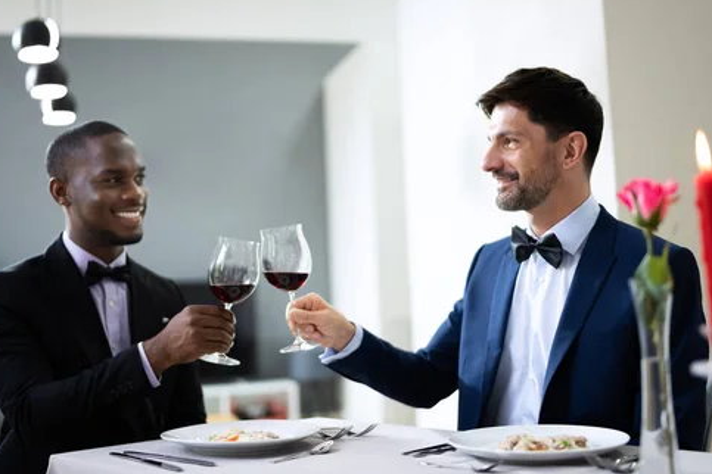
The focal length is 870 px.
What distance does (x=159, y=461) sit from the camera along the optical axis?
4.58ft

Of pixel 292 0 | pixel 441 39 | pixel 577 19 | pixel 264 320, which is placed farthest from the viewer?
pixel 264 320

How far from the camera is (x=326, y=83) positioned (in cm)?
840

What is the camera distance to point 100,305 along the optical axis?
7.50 feet

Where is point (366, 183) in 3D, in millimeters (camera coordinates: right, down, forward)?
(79, -411, 6693)

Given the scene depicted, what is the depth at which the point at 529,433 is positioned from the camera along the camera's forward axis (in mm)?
1397

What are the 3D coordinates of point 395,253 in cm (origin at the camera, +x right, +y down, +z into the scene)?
(29, 12, 640)

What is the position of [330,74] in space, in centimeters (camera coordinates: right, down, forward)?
(-24, -158, 848)

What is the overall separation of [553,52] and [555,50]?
0.02 meters

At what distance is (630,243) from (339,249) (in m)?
6.02

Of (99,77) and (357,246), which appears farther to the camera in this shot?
(99,77)

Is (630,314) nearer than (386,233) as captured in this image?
Yes

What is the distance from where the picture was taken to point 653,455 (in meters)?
0.93

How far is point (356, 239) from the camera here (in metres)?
7.11

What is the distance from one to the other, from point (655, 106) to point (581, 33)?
369mm

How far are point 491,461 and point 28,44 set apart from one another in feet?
12.4

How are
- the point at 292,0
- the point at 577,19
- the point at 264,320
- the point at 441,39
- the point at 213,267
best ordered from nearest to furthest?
the point at 213,267 → the point at 577,19 → the point at 441,39 → the point at 292,0 → the point at 264,320

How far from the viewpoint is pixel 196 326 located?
1.78m

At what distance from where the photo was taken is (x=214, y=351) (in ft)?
5.91

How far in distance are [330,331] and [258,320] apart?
653 cm

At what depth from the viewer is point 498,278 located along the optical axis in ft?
6.69

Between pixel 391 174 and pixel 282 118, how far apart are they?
8.56 ft
